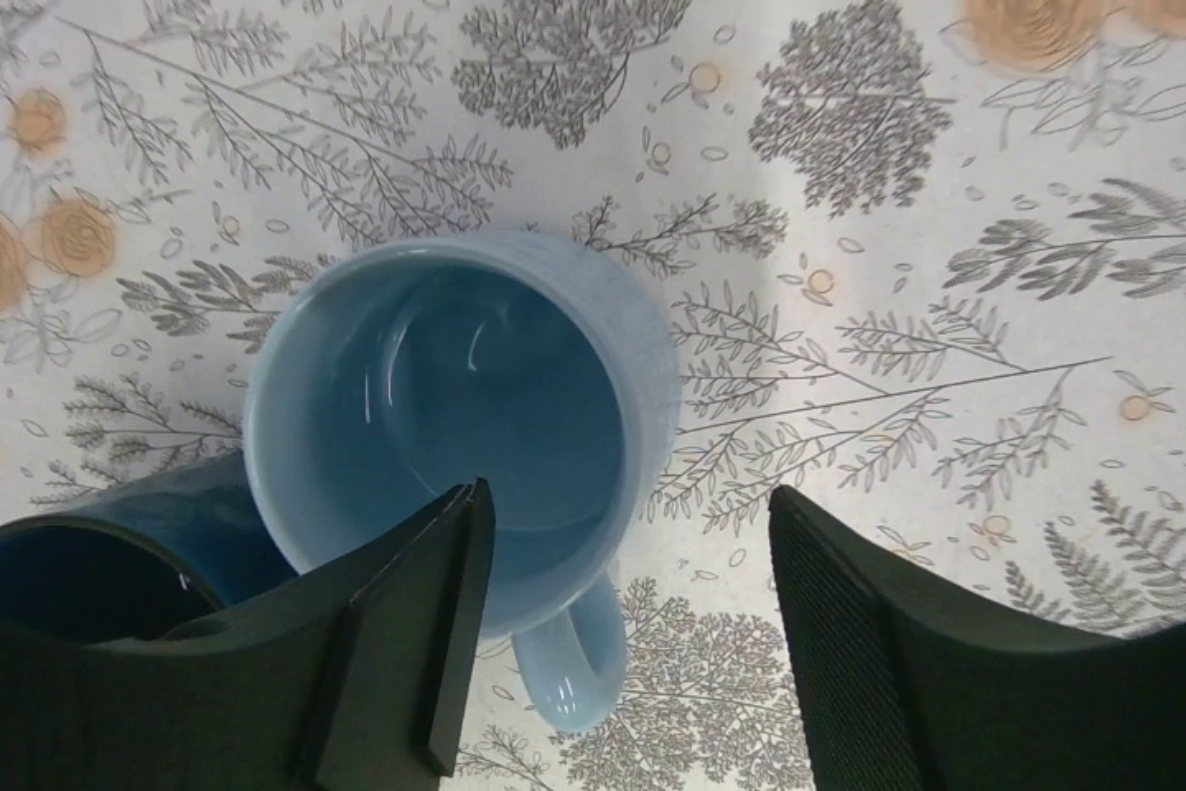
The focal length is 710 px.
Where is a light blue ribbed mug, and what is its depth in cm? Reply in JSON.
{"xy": [466, 361], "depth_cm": 23.5}
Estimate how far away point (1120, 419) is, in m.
0.223
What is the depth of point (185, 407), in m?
0.250
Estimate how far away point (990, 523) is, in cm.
23.2
